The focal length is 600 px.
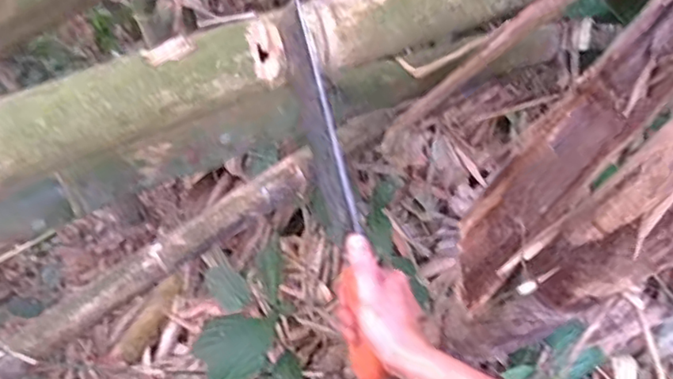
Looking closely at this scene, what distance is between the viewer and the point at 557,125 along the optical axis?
68.3 centimetres

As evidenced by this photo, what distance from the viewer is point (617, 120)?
0.661 metres

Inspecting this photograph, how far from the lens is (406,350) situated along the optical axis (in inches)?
21.41

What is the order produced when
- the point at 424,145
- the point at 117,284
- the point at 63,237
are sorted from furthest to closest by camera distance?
the point at 63,237 > the point at 424,145 > the point at 117,284

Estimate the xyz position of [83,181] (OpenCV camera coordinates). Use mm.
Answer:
(-287, -8, 680)

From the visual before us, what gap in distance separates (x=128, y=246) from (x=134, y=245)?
0.90 inches

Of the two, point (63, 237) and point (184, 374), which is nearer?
point (184, 374)

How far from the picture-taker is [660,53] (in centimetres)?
66.0

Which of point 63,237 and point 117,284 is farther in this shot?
point 63,237

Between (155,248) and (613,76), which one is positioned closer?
(613,76)

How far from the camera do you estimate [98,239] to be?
1942mm

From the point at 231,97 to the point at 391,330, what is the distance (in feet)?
0.887

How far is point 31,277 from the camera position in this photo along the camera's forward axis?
2.234 meters

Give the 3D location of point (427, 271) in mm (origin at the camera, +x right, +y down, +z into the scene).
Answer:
(221, 201, 1454)

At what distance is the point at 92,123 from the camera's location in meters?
0.546

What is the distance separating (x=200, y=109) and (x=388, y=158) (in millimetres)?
1034

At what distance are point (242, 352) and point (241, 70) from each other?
43.2 cm

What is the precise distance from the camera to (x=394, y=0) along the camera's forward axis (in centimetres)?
62.5

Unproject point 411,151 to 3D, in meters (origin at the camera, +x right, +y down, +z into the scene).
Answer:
(0.197, -0.100, 1.584)

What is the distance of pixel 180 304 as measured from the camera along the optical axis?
5.452ft

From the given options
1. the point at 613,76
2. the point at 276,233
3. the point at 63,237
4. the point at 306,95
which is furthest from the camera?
the point at 63,237

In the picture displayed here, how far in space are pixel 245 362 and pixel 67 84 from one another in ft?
1.498

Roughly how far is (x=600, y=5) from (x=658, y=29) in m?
0.090
